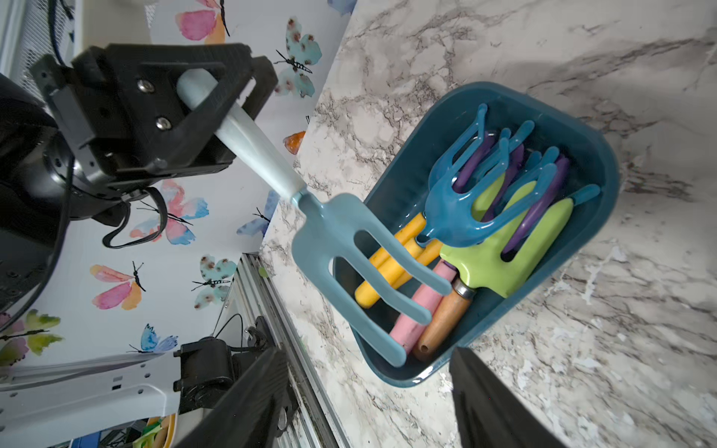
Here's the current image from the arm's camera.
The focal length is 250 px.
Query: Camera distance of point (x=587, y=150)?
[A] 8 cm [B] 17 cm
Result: B
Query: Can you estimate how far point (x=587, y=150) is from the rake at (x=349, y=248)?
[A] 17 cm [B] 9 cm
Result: A
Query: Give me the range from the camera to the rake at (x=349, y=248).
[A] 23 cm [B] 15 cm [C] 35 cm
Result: B
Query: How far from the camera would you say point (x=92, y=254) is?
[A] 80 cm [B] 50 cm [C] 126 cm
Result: B
